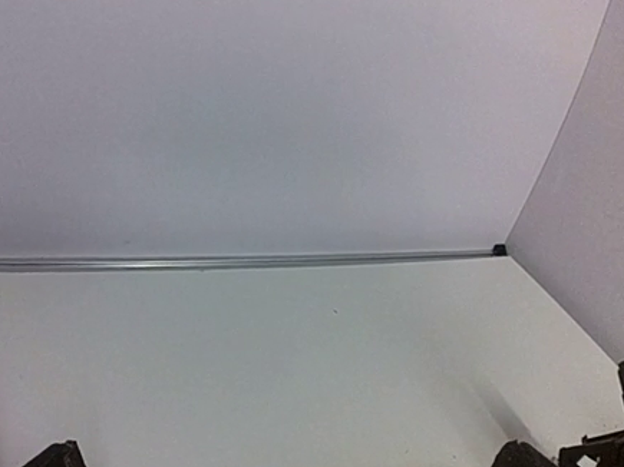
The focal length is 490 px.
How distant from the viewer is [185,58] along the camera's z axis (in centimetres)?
53.9

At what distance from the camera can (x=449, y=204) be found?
862 mm

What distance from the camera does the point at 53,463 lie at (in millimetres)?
80

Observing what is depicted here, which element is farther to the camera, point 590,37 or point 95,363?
point 590,37

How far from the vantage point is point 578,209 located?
840 millimetres

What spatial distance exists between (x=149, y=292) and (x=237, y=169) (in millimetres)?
202

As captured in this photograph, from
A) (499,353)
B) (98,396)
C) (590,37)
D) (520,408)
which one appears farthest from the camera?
(590,37)

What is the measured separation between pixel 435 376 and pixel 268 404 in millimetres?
230

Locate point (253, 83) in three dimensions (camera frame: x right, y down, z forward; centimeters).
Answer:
(-7.3, -18.8, 59.2)

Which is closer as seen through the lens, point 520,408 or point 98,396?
point 98,396

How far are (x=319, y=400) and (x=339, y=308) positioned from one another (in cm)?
17.1

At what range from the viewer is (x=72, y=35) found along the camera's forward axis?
0.47m

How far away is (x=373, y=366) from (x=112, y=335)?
0.32 meters

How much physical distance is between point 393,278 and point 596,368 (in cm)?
38.0

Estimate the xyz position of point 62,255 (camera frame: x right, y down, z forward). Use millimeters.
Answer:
(-344, 31, 614)

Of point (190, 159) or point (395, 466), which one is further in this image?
point (190, 159)

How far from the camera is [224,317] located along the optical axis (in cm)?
59.5

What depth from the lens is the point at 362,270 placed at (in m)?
0.77

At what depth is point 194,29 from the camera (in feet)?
1.72

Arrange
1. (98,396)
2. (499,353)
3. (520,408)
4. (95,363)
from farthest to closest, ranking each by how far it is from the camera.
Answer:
1. (499,353)
2. (520,408)
3. (95,363)
4. (98,396)

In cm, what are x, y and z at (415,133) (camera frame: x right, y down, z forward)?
(16.1, -15.4, 73.8)

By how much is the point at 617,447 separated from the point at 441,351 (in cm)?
29.3

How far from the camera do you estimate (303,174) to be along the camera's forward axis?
0.70 m
